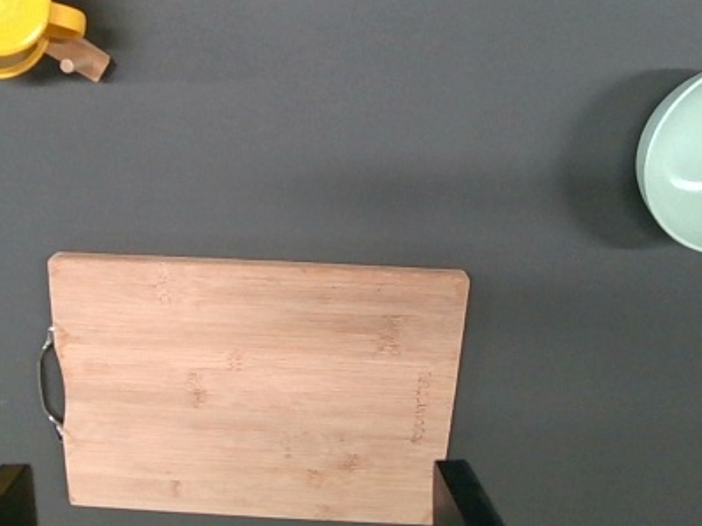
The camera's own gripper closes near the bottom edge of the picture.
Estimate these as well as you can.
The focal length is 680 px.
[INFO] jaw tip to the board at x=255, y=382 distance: 402 millimeters
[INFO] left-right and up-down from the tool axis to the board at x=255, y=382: left by 10 millimeters; down by 83 millimeters
